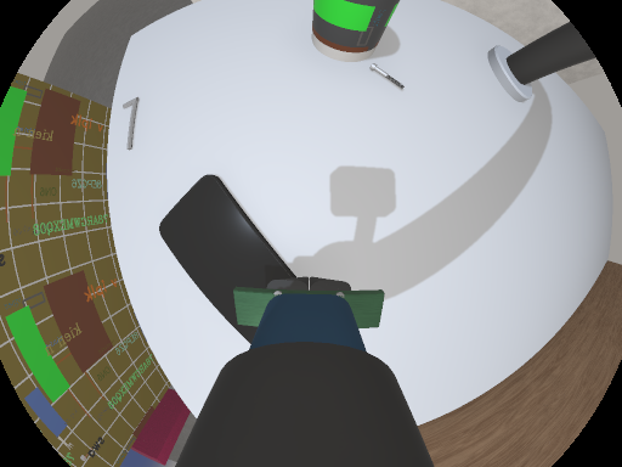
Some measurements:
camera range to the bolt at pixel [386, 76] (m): 0.141
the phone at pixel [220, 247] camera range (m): 0.156
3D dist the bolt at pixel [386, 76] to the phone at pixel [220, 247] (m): 0.208
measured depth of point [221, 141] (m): 0.152
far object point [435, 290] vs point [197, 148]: point [435, 290]
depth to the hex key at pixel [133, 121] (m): 0.138
